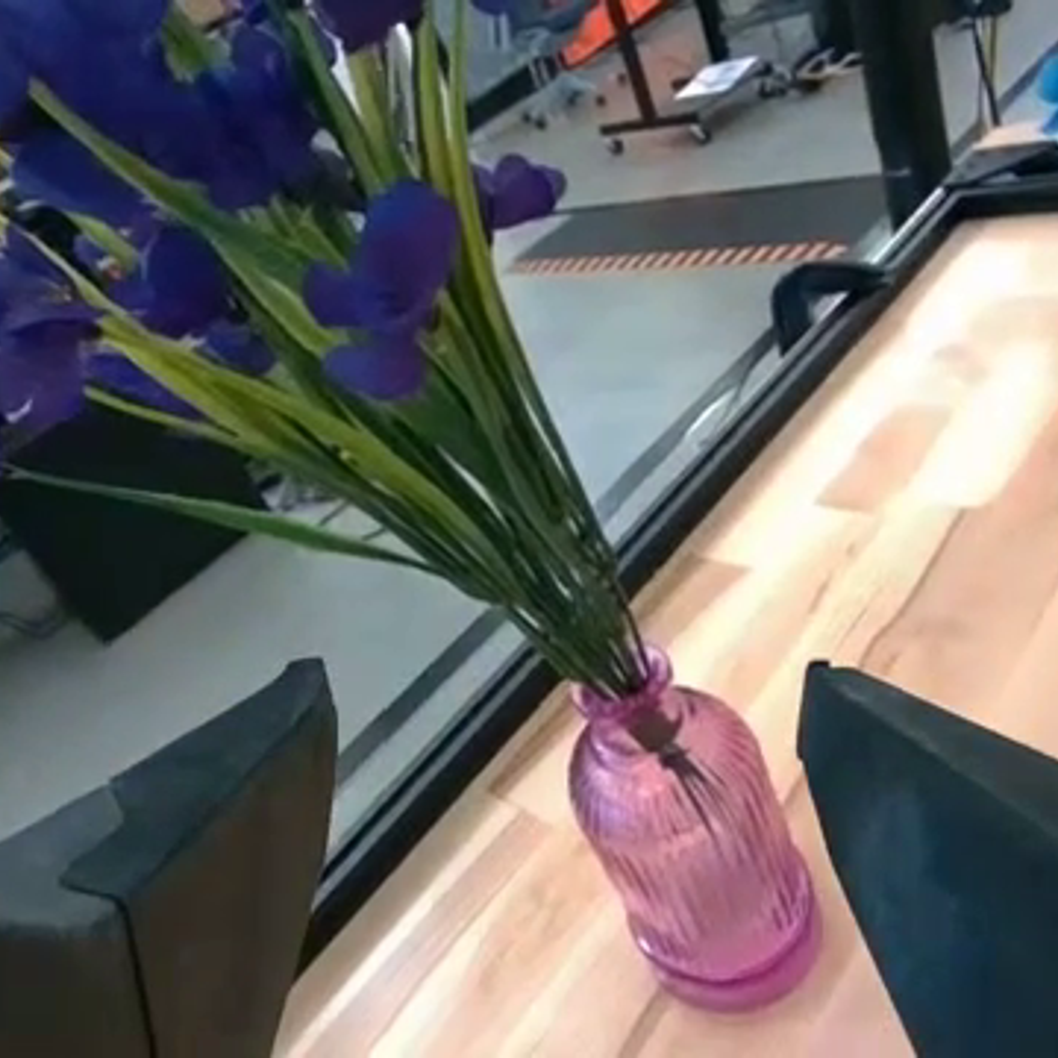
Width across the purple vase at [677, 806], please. Around 2.2 in, I'd say.
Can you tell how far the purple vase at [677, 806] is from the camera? Around 11.0 in.
